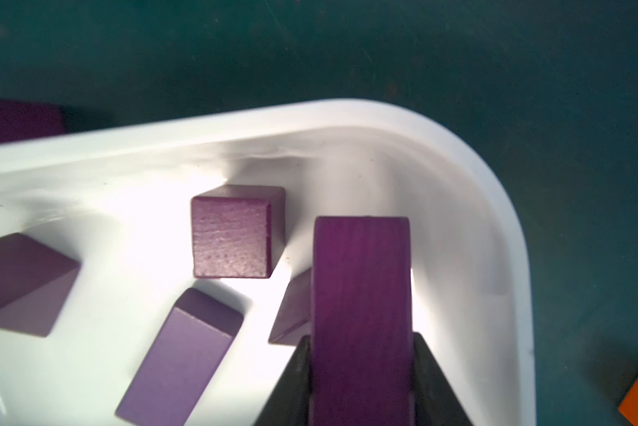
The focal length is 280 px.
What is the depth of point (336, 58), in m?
0.124
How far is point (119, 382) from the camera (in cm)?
13.8
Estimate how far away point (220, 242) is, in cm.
10.0
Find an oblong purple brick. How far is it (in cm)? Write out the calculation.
Location: (360, 288)
Edges: (310, 336), (413, 336)
Apparent span = 413 - 310 = 103 px
Actual span: about 2.9 cm
Distance from the camera = focal length * actual span / apparent span = 280 * 2.9 / 103 = 7.9 cm
